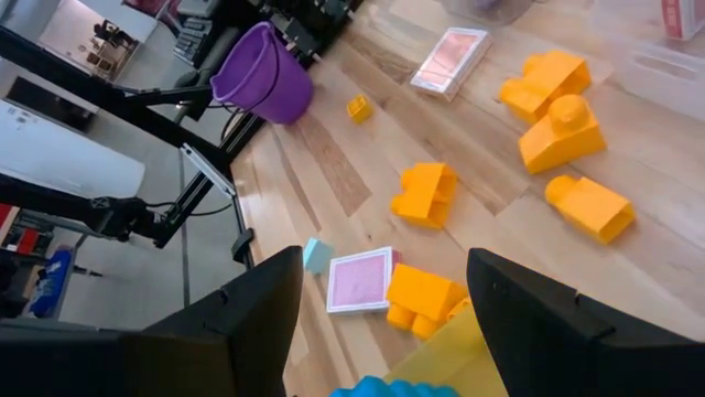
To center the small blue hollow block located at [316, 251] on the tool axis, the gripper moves 0.06 m to the left and 0.17 m down.
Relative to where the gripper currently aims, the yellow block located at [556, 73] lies 0.18 m to the right and 0.05 m up.
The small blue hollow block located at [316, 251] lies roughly 0.36 m from the fingertips.
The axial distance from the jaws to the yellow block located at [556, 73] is 0.26 m.
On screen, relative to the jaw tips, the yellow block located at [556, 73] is higher.
